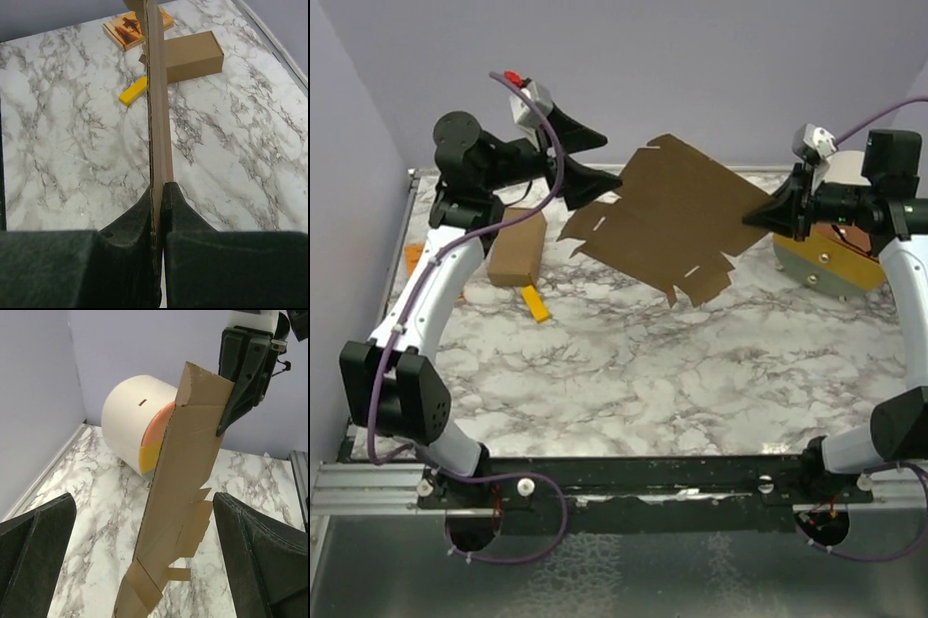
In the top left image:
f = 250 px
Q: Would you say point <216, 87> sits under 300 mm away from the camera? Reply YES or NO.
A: NO
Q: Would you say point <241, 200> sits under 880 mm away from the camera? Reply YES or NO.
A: YES
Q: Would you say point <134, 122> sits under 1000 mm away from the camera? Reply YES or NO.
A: YES
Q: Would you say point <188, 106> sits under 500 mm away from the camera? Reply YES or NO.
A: NO
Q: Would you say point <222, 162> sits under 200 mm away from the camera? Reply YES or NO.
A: NO
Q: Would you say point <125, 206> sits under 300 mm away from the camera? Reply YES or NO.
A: NO
